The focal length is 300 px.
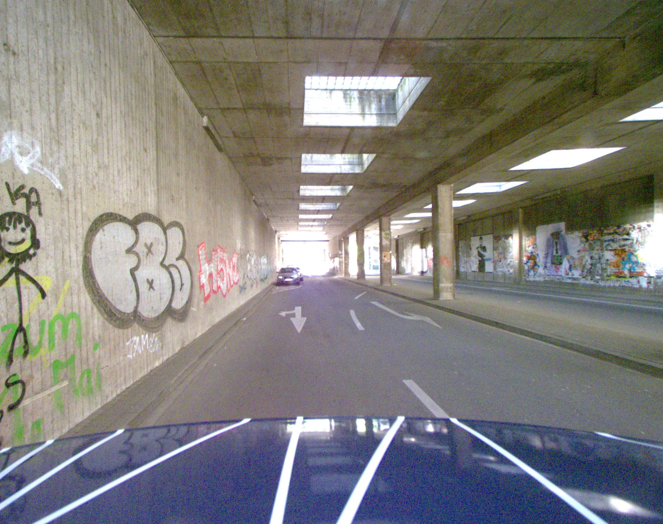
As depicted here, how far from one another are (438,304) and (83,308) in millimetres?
10126

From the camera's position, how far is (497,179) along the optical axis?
12.8m

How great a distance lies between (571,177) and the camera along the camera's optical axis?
13371 millimetres

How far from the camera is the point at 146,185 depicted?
402 centimetres

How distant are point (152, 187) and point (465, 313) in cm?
829

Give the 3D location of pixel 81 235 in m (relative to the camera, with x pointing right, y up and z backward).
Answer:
(-2.49, 0.26, -2.71)

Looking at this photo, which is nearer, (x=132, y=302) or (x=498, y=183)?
(x=132, y=302)

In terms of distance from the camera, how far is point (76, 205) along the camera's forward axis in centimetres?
265

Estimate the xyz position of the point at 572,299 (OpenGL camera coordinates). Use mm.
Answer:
(9718, -1544, -13368)

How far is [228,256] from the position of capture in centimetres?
904

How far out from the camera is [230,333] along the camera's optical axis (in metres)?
7.09

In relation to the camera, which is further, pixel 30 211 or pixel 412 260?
pixel 412 260

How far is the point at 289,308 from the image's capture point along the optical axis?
36.5 feet

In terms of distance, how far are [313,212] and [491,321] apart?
13.0 m

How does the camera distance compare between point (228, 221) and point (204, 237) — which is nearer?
point (204, 237)

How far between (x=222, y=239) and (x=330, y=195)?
7.73 metres

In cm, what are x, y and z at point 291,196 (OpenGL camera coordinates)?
(-206, 315, -1441)

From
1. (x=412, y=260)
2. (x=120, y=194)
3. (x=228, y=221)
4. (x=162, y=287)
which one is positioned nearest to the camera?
(x=120, y=194)

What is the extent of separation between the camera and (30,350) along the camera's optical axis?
2.10m

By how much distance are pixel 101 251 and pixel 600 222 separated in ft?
60.3

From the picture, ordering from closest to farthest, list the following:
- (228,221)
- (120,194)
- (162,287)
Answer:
(120,194) < (162,287) < (228,221)

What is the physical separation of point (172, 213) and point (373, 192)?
1053cm

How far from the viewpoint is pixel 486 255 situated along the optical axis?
73.9 feet
